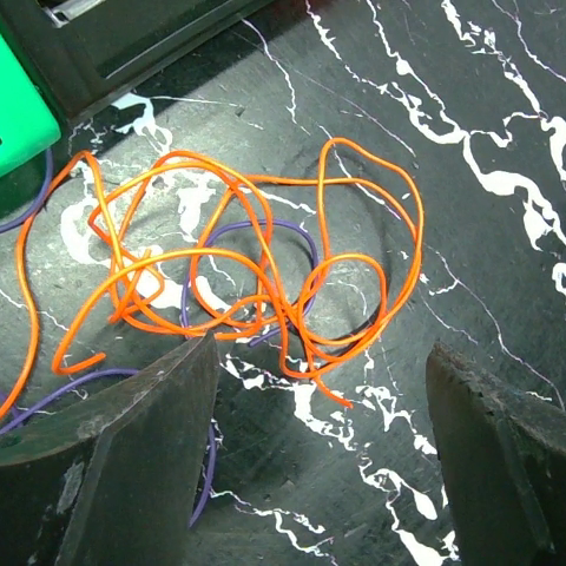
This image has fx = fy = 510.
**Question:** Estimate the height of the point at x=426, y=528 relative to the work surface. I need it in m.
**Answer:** 0.000

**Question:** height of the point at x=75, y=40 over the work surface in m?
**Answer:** 0.045

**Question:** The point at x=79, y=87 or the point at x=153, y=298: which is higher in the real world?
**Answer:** point at x=79, y=87

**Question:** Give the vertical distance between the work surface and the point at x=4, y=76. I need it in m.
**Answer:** 0.046

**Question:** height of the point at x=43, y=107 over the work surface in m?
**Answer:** 0.037

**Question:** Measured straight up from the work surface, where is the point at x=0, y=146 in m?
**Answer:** 0.034

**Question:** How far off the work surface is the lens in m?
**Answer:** 0.189

